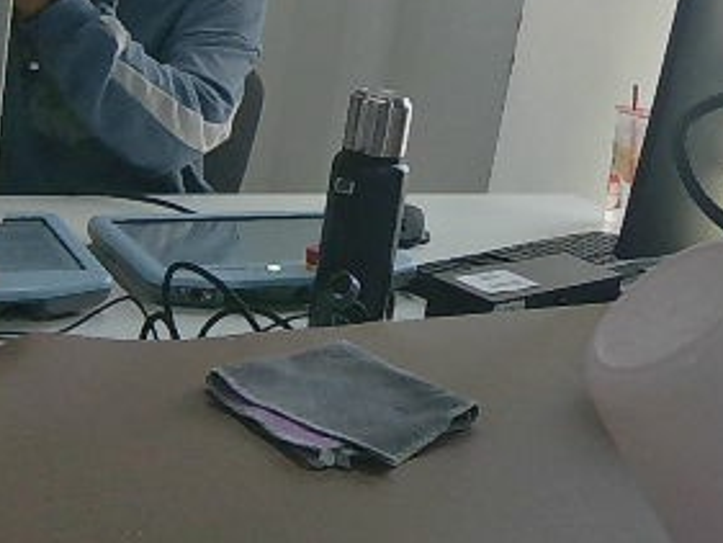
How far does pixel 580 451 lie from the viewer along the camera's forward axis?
736 millimetres

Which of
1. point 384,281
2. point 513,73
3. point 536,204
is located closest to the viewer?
point 384,281

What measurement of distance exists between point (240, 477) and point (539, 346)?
33.5cm

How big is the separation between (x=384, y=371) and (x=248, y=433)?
120 millimetres

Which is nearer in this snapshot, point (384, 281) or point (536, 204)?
point (384, 281)

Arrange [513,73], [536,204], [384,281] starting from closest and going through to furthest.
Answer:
1. [384,281]
2. [536,204]
3. [513,73]

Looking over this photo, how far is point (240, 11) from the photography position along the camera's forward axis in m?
1.67

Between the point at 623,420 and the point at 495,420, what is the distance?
0.48 meters

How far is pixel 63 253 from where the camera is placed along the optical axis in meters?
1.18

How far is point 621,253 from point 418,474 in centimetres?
50.0

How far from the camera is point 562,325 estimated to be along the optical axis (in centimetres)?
97.0

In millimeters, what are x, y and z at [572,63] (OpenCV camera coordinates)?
(490, -486, 2739)

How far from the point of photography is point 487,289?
1.17 meters

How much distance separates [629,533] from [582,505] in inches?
1.37

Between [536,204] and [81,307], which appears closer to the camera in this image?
[81,307]

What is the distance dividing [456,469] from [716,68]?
592 mm

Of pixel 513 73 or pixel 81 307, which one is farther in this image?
pixel 513 73

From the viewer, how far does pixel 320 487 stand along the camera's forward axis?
650 millimetres

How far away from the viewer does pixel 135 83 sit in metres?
1.49

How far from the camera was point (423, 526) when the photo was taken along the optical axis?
0.62 metres

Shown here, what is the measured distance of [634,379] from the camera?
28.1 centimetres

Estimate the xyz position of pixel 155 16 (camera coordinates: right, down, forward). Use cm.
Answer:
(-27.7, -34.6, 164.9)

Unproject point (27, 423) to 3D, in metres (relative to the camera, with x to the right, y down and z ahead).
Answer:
(-0.177, 0.080, 0.676)
